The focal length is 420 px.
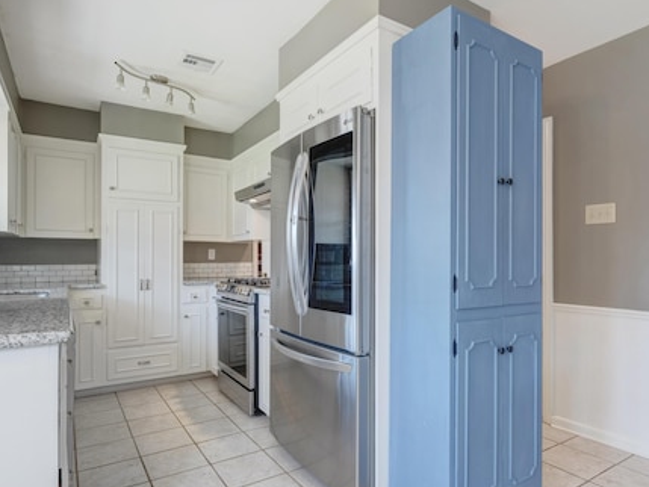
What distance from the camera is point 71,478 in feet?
6.89

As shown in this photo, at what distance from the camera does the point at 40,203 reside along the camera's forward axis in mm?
3896

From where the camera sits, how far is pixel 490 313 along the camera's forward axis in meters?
1.74

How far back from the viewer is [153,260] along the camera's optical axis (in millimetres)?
3992

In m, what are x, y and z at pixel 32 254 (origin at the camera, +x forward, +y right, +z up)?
(4.04, -2.73, -0.12)

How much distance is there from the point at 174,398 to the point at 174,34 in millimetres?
2807

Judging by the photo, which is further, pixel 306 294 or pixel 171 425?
pixel 171 425

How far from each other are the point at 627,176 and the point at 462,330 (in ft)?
5.61

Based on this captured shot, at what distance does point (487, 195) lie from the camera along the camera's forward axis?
1.73 meters

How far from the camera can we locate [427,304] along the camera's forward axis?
1.73 meters

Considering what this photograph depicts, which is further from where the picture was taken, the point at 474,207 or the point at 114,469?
the point at 114,469

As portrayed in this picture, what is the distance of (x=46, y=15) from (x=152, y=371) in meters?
2.86

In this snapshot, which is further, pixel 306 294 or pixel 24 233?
pixel 24 233

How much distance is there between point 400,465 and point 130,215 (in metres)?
3.22

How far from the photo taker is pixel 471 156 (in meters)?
1.68

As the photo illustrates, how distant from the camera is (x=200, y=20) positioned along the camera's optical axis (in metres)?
2.67

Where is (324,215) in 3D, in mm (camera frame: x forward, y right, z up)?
(2124, 4, 135)

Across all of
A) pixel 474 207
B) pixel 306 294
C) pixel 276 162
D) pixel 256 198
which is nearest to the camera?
pixel 474 207

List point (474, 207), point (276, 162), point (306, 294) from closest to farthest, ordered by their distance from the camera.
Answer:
point (474, 207) → point (306, 294) → point (276, 162)

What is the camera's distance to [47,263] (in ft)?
13.4

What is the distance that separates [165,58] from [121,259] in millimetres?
1773

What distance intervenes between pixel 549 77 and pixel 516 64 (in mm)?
1396

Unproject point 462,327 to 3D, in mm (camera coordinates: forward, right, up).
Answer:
(1653, 556, -341)
